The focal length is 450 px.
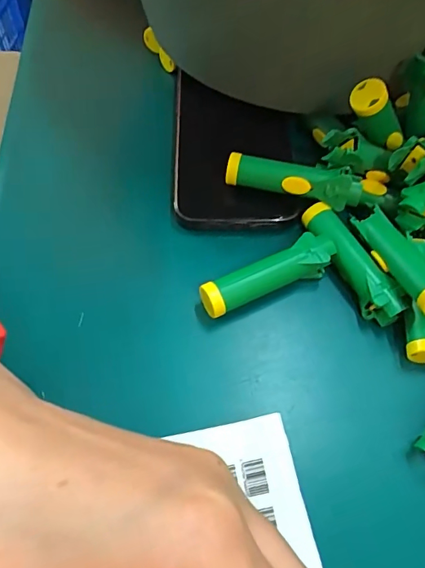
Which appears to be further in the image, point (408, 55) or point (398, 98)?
point (398, 98)

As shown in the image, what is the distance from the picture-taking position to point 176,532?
0.109 meters

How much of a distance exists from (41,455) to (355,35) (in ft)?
0.865

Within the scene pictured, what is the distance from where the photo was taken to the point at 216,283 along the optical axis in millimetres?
246

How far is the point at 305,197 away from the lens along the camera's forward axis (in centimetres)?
27.2

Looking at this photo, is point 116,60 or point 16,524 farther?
point 116,60

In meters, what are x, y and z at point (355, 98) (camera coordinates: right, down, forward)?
(0.080, -0.103, 0.252)

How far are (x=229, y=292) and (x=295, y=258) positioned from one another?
44mm

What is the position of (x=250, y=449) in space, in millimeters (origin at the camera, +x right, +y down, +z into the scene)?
(18, 76, 208)

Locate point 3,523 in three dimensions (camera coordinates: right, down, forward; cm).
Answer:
(-5.0, 5.7, 10.8)

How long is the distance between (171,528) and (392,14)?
268 mm

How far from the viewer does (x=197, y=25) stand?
0.959ft

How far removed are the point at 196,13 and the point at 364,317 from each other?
0.213 metres

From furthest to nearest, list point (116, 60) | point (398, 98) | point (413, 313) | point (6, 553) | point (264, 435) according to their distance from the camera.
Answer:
point (116, 60) → point (398, 98) → point (413, 313) → point (264, 435) → point (6, 553)

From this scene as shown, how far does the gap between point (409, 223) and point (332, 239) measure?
4.7cm

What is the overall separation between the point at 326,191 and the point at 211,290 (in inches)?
3.65

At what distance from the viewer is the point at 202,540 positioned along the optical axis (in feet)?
0.360

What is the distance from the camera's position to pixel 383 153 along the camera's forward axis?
0.900 ft

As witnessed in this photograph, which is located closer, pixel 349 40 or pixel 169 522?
pixel 169 522

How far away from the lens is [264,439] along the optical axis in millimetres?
208

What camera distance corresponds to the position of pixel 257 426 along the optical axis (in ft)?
0.694

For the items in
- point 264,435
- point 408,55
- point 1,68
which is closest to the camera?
point 264,435

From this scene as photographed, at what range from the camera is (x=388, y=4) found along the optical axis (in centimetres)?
23.9
